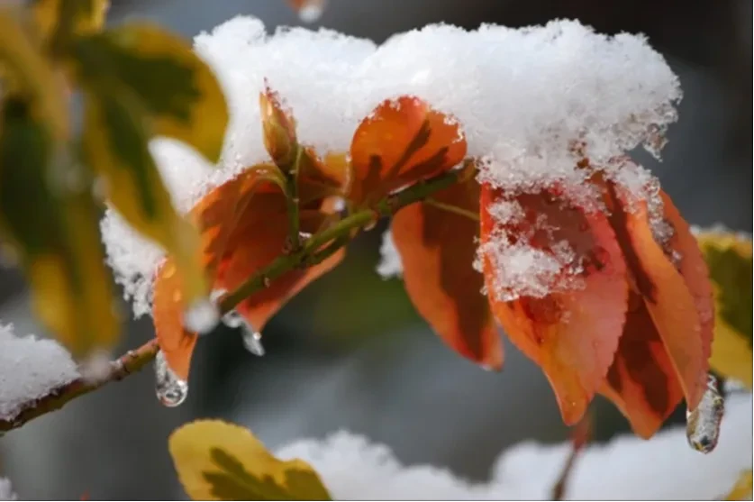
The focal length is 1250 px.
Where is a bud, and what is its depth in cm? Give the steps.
Pixel: (277, 129)
Endpoints: (266, 86), (287, 169)
Apparent size = √((287 - 266)² + (169 - 86)²) = 86 px
Real size ≈ 1.5 cm
Depth = focal length · real size / apparent size = 1250 · 1.5 / 86 = 21.8 cm
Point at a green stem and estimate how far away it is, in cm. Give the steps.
Pixel: (294, 202)
Endpoints: (292, 251), (296, 145)
Apparent size = √((296 - 292)² + (251 - 145)²) = 106 px
Real size ≈ 1.8 cm
Depth = focal length · real size / apparent size = 1250 · 1.8 / 106 = 21.2 cm
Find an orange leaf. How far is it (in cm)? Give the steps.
Pixel: (570, 312)
Endpoints: (545, 193), (583, 415)
Apparent size = √((583 - 545)² + (415 - 193)²) = 225 px
Real size ≈ 3.8 cm
Depth = focal length · real size / apparent size = 1250 · 3.8 / 225 = 21.1 cm
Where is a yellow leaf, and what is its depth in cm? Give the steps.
Pixel: (139, 182)
Endpoints: (92, 94), (200, 299)
Apparent size = √((200 - 92)² + (299 - 94)²) = 232 px
Real size ≈ 2.6 cm
Depth = focal length · real size / apparent size = 1250 · 2.6 / 232 = 14.0 cm
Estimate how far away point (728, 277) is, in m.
0.292
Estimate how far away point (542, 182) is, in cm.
21.5
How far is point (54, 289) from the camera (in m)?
0.138
